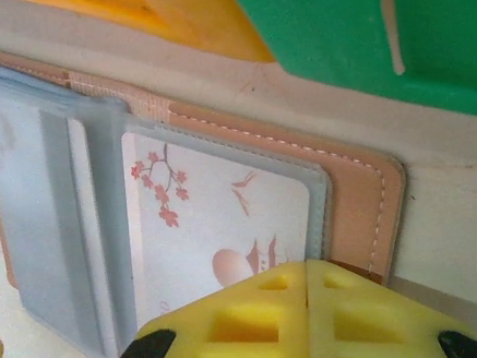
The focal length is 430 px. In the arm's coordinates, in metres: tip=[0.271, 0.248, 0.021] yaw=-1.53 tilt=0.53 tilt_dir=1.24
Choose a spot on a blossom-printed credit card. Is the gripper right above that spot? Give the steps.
Blossom-printed credit card: pixel (214, 221)
Where the gripper would land: (324, 265)
Gap right in the picture ≈ -0.025 m
Gap up in the picture ≈ 0.010 m
Picture right, in the arm's axes = (cos(yaw), sin(yaw)) = (cos(-1.53), sin(-1.53)) = (0.041, -0.999)
Picture up, in the arm's axes = (-sin(yaw), cos(yaw)) = (0.999, 0.041)
Move = gap right * picture right + gap up * picture up = -0.025 * (0.041, -0.999) + 0.010 * (0.999, 0.041) = (0.009, 0.025) m
Goal = tip + move = (0.271, 0.248) + (0.009, 0.025) = (0.280, 0.273) m
Length of the move = sqrt(0.009^2 + 0.025^2) = 0.027 m
Lined up (within 0.02 m)? 0.027 >= 0.02, so no
